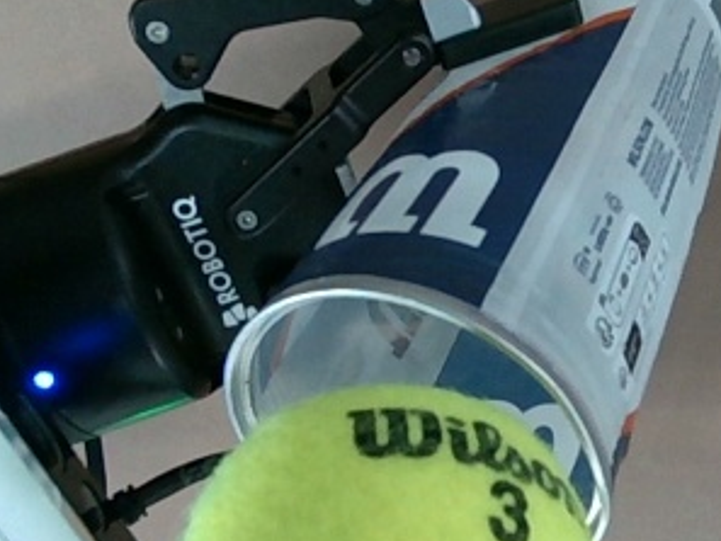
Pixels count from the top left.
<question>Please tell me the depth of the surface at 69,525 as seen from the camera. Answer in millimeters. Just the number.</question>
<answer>182</answer>
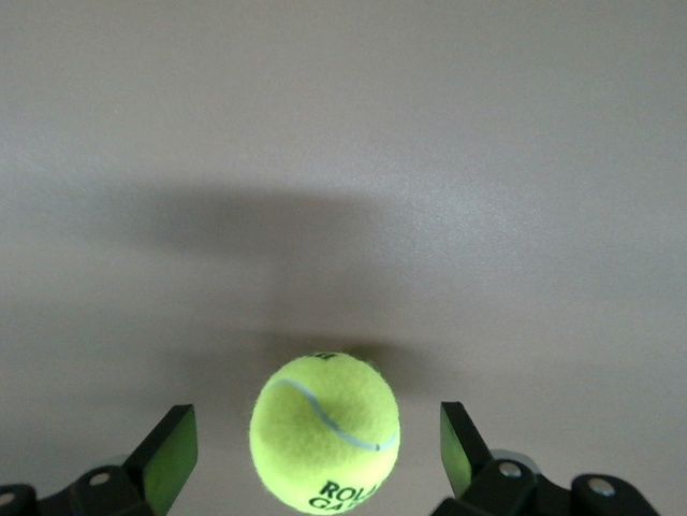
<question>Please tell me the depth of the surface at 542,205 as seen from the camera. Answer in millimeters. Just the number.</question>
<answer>210</answer>
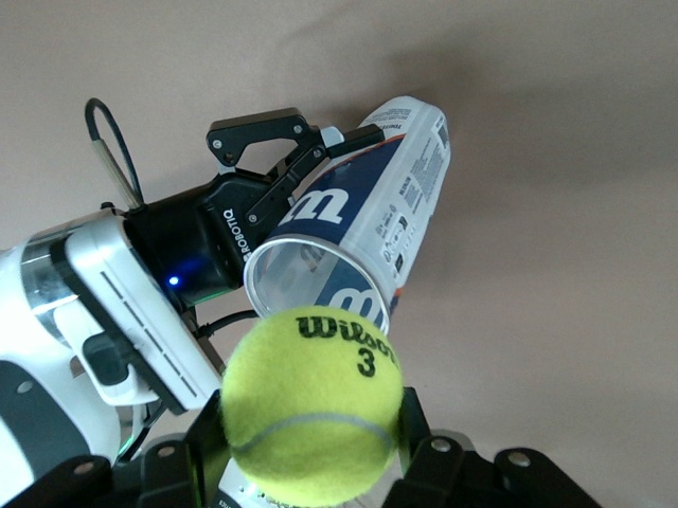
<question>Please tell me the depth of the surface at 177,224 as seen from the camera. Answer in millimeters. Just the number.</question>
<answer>241</answer>
